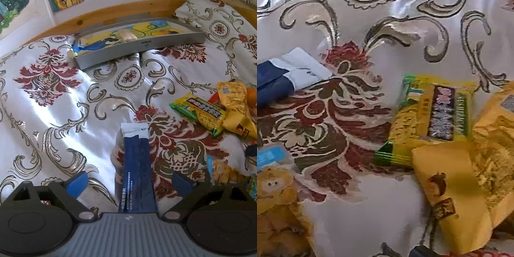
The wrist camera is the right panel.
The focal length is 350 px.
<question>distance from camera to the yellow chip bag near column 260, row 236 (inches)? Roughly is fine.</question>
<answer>Its depth is about 6 in.</answer>
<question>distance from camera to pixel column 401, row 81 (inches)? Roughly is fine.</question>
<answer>Its depth is about 11 in.</answer>
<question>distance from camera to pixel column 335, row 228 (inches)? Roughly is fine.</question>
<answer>Its depth is about 7 in.</answer>
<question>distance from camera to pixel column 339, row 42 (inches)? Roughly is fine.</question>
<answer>Its depth is about 12 in.</answer>
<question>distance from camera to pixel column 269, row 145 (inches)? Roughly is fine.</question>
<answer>Its depth is about 9 in.</answer>
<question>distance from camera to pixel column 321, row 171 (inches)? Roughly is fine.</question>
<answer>Its depth is about 8 in.</answer>
